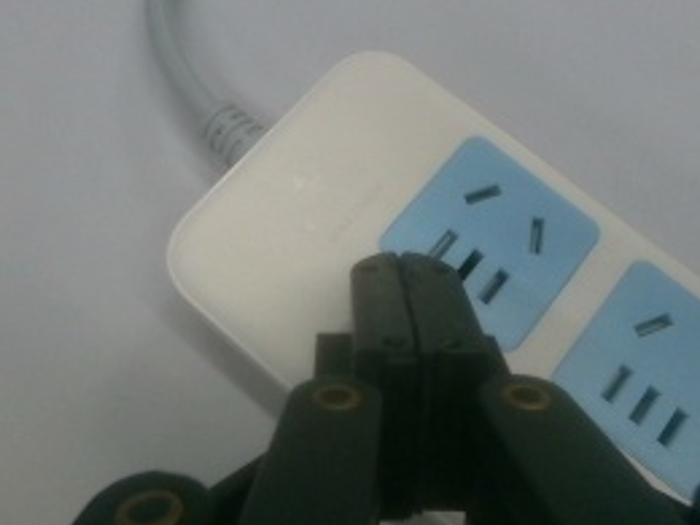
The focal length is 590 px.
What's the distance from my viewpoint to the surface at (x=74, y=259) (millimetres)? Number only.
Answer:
143
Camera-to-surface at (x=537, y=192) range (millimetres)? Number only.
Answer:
122
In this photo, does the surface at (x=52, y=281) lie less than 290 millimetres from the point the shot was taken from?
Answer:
Yep.
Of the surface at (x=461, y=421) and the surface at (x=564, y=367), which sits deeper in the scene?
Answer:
surface at (x=564, y=367)
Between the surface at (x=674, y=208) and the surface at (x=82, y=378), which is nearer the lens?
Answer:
surface at (x=82, y=378)
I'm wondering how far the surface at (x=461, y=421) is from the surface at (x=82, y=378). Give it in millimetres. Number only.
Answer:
96
